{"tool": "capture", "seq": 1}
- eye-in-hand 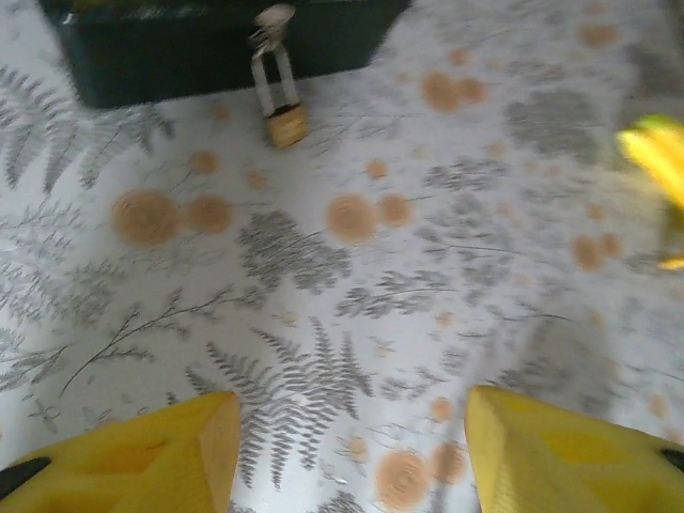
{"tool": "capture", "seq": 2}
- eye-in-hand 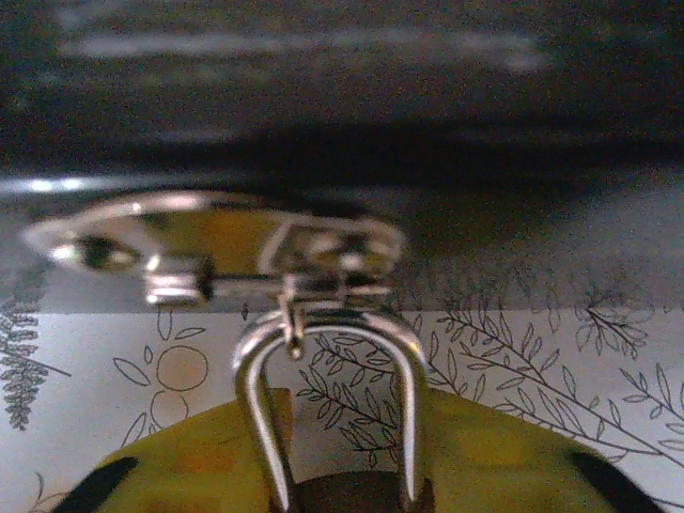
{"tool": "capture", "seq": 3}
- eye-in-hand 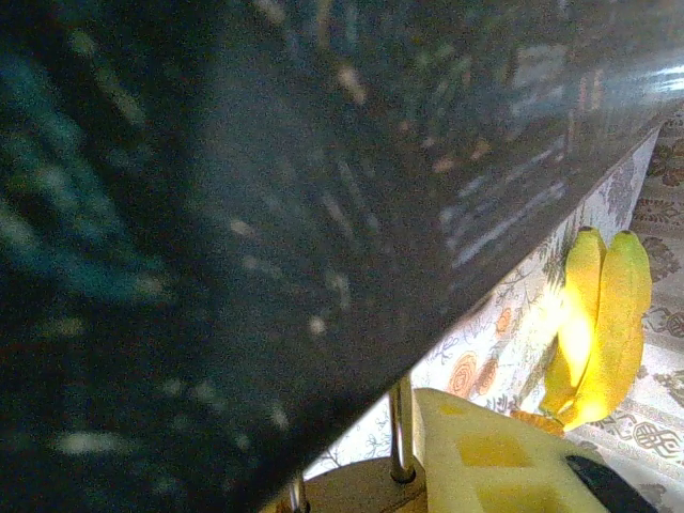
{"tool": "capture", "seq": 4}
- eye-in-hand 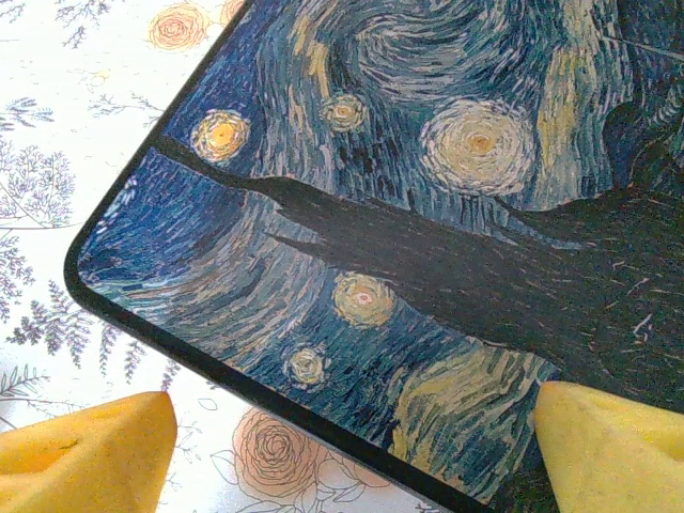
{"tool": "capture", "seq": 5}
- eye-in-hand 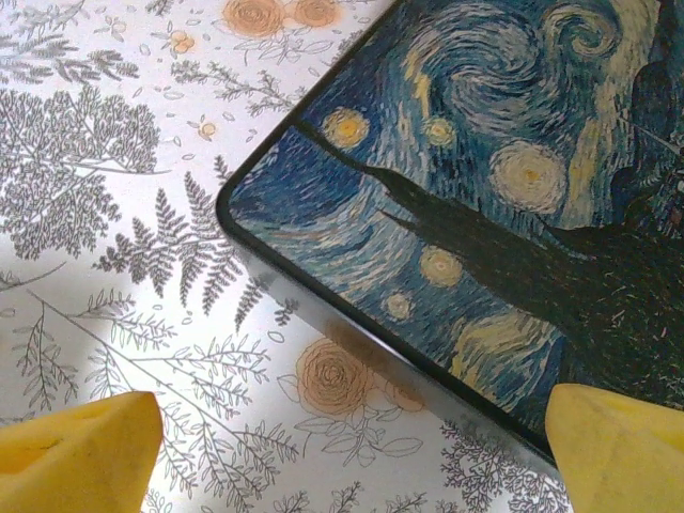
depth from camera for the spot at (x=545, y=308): approximately 14.6 cm
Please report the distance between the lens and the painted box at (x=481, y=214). approximately 15.5 cm
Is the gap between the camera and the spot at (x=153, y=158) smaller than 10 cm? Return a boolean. false
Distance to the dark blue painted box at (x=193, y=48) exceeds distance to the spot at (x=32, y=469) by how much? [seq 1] approximately 19.6 cm
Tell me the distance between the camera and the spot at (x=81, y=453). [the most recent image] approximately 6.9 cm
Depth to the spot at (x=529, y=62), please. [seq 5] approximately 17.9 cm
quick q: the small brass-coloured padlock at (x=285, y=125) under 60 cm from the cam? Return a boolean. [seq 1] true
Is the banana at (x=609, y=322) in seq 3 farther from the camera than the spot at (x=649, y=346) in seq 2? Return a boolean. true
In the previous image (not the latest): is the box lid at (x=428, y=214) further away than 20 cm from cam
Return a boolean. false
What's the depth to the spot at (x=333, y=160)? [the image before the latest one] approximately 12.0 cm
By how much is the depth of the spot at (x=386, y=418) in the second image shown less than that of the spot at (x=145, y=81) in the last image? 15.8 cm
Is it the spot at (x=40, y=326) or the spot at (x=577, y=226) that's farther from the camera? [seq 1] the spot at (x=577, y=226)
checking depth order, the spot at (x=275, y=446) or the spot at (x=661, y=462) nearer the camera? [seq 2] the spot at (x=275, y=446)
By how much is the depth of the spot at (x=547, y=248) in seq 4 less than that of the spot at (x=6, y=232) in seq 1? 12.9 cm
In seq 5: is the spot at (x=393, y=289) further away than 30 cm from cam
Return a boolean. false
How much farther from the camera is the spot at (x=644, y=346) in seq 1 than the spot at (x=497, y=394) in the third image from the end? 12.0 cm
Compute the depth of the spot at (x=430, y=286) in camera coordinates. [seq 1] approximately 34.3 cm
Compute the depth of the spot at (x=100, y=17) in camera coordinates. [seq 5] approximately 26.4 cm
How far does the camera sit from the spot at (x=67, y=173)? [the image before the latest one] approximately 21.9 cm
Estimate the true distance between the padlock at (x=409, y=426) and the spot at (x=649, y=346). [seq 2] approximately 6.6 cm
